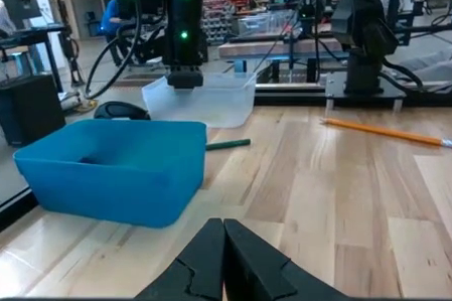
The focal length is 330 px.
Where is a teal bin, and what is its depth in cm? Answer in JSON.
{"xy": [109, 170], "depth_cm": 30.0}
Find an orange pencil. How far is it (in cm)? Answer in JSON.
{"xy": [411, 136], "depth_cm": 43.5}
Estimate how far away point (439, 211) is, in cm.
29.6
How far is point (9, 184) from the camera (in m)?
2.46
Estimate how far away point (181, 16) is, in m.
0.49
